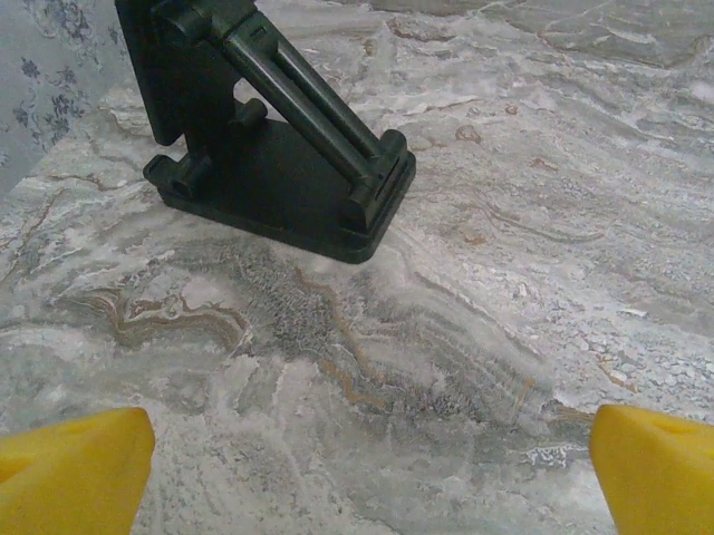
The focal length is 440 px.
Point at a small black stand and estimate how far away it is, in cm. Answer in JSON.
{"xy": [269, 146], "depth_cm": 22.3}
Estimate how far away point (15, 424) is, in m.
0.16
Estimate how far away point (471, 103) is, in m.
0.26
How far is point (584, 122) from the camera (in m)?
0.24
